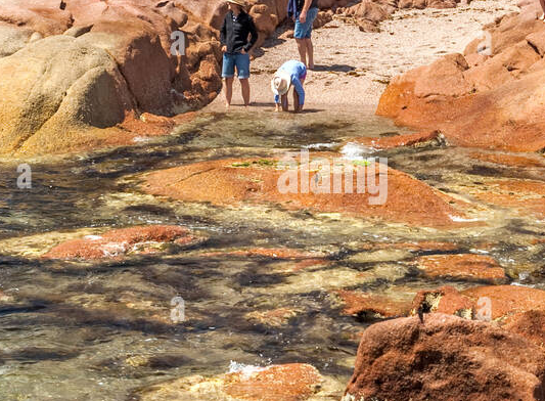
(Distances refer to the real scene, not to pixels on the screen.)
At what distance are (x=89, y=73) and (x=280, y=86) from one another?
8.88 ft

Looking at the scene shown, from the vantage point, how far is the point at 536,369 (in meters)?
6.32

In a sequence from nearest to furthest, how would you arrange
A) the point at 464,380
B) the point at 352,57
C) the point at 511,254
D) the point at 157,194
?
the point at 464,380 → the point at 511,254 → the point at 157,194 → the point at 352,57

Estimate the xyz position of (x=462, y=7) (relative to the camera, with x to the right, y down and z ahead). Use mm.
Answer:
(3205, -3245, 20625)

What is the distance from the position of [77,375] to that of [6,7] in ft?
34.6

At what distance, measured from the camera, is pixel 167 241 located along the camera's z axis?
408 inches

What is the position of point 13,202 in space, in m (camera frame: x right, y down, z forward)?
(-2.50, 0.02, 12.05)

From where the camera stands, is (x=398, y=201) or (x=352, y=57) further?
(x=352, y=57)

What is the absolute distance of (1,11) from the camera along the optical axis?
55.2 feet

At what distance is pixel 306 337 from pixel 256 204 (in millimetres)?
3785

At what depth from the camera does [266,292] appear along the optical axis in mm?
9032

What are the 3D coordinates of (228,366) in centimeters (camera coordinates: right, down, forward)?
(-27, 102, 751)

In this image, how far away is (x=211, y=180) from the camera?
40.5 feet

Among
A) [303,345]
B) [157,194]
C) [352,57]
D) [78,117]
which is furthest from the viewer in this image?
[352,57]

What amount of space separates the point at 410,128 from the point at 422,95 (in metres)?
0.96

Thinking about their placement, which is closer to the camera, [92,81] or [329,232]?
[329,232]

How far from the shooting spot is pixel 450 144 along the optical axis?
1478 centimetres

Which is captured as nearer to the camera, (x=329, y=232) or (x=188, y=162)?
(x=329, y=232)

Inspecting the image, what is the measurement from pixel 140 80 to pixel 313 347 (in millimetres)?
9172

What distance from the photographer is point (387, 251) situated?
10053 millimetres

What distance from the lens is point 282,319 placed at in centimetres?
842

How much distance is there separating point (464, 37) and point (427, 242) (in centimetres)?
968

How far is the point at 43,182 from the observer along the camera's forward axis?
13.1 m
